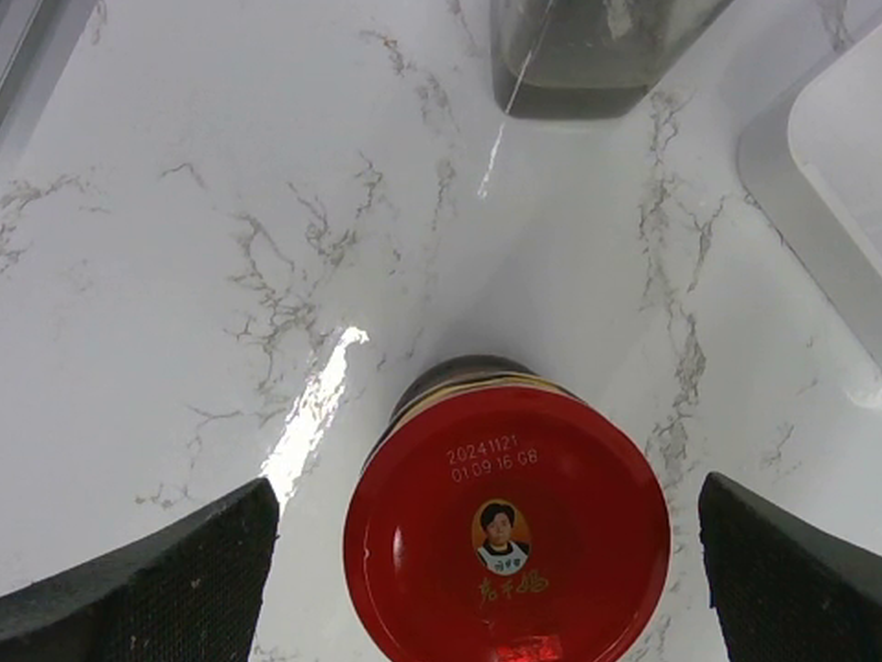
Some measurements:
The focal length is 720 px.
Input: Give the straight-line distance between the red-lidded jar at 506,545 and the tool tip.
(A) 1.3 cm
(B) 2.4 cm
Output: A
